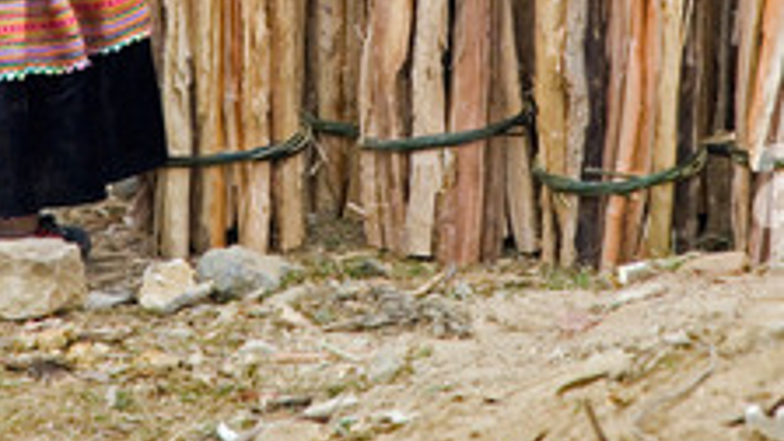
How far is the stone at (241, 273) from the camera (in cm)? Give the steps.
Endpoints: (197, 275), (288, 268)
Physical span: about 15.9 cm
Apparent span = sqrt((288 - 197)^2 + (275 - 268)^2) = 91 px
Focal length: about 5000 px
Depth = focal length * physical span / apparent span = 5000 * 15.9 / 91 = 873.6 cm
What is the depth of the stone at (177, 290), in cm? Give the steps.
Endpoints: (137, 289), (210, 289)
Physical span: about 12.6 cm
Apparent span = 210 - 137 = 73 px
Depth = focal length * physical span / apparent span = 5000 * 12.6 / 73 = 863.0 cm
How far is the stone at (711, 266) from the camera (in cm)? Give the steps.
Endpoints: (680, 267), (750, 265)
Physical span: about 11.6 cm
Apparent span = sqrt((750 - 680)^2 + (267 - 265)^2) = 70 px
Depth = focal length * physical span / apparent span = 5000 * 11.6 / 70 = 828.6 cm
